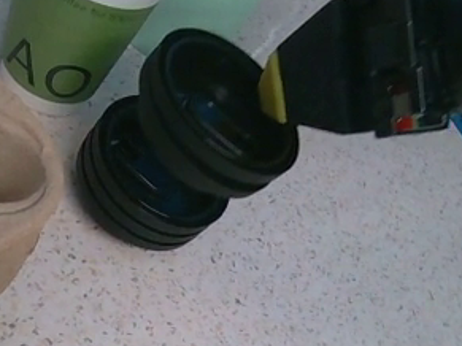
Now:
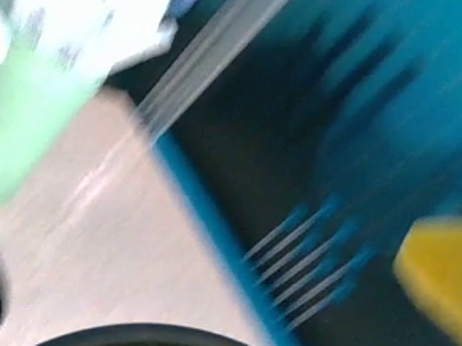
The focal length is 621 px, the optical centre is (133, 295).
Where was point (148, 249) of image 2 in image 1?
hidden
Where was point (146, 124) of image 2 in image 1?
out of view
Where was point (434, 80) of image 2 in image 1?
out of view
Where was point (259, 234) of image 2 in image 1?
out of view
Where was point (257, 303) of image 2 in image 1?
out of view
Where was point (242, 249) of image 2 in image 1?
out of view
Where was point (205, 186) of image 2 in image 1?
hidden
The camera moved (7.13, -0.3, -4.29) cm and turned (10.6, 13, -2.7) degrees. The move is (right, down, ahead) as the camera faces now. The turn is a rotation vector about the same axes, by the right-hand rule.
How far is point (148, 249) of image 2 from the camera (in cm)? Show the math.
Match in image 1: hidden, so can't triangulate
Depth ≈ 68.5 cm
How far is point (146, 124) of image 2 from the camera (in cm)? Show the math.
Match in image 1: out of view, so can't triangulate
Depth ≈ 89.6 cm
